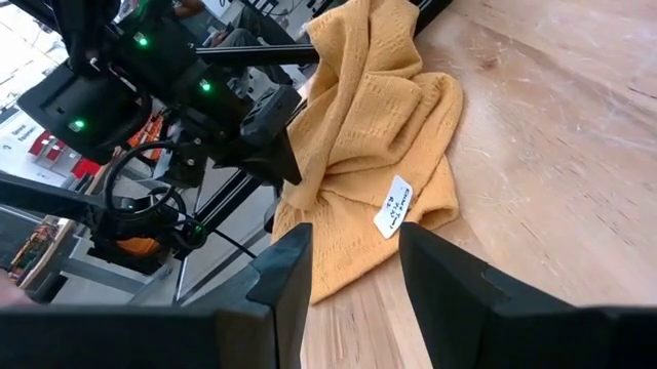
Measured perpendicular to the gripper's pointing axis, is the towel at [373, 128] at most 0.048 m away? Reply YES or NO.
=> YES
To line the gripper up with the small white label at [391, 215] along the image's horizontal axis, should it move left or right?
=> right
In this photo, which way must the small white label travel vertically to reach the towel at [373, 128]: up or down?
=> up
